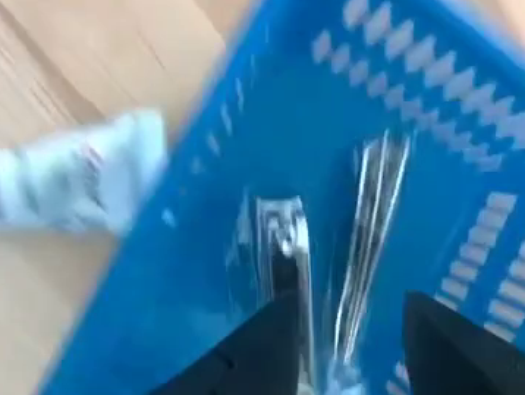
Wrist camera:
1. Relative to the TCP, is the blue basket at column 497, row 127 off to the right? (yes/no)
Yes
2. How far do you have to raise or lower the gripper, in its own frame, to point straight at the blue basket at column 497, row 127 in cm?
up 3.4
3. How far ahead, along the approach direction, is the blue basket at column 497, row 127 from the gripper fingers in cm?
5.0
